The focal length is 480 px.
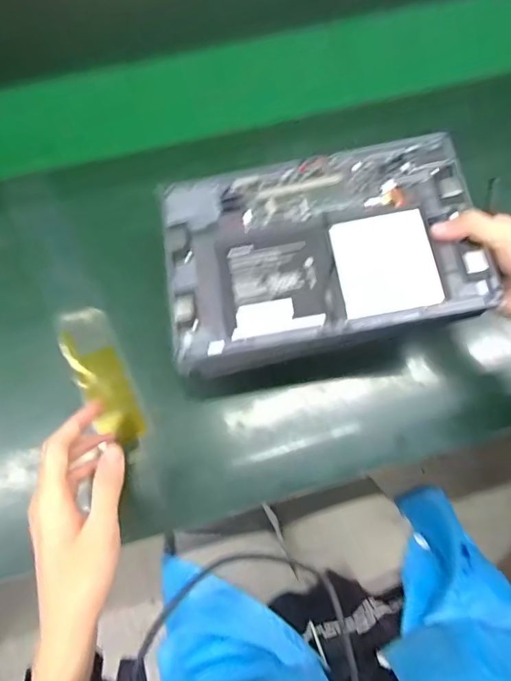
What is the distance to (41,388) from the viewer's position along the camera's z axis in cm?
47.2

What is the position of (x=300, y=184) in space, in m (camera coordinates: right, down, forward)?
(0.040, -0.138, 0.427)

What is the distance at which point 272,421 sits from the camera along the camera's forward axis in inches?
17.76

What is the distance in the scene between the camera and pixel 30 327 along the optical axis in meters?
0.483

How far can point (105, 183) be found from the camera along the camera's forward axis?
53.1 cm

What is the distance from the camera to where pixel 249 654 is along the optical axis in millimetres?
498

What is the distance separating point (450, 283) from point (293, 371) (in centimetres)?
20.0

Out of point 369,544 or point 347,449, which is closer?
point 347,449

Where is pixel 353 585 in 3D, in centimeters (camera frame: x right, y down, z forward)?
(10.9, 27.3, 54.0)

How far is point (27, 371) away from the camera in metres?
0.474

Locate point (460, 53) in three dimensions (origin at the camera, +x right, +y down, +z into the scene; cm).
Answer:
(48.1, -67.2, 113.6)

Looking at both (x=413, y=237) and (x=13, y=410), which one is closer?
(x=413, y=237)

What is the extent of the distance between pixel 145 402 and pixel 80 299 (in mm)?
129

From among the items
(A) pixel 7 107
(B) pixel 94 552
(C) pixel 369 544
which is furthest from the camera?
(A) pixel 7 107

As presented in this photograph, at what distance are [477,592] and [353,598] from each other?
0.128 metres

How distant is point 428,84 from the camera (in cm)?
120.8

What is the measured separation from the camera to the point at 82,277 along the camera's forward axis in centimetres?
50.0

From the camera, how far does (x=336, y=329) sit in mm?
379

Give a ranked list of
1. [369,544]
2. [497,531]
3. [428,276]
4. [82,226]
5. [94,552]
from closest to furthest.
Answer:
[94,552]
[428,276]
[82,226]
[369,544]
[497,531]

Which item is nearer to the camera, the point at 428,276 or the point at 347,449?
the point at 428,276

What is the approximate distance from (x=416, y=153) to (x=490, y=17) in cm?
91.2

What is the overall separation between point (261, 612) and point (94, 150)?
74.4cm

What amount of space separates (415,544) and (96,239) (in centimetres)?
51.0
